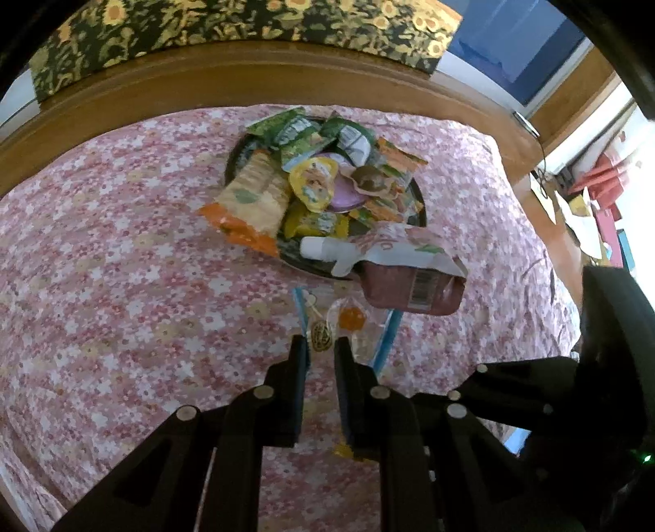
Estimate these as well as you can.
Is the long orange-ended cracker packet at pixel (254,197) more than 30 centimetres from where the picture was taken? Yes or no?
No

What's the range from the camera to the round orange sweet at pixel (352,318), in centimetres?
13.6 centimetres

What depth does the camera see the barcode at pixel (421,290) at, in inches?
4.9 inches

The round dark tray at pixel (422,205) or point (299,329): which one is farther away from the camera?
The round dark tray at pixel (422,205)

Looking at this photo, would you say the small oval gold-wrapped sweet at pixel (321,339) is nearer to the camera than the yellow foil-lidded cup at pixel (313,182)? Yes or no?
Yes

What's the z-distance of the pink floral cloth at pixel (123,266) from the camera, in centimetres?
13.7 centimetres

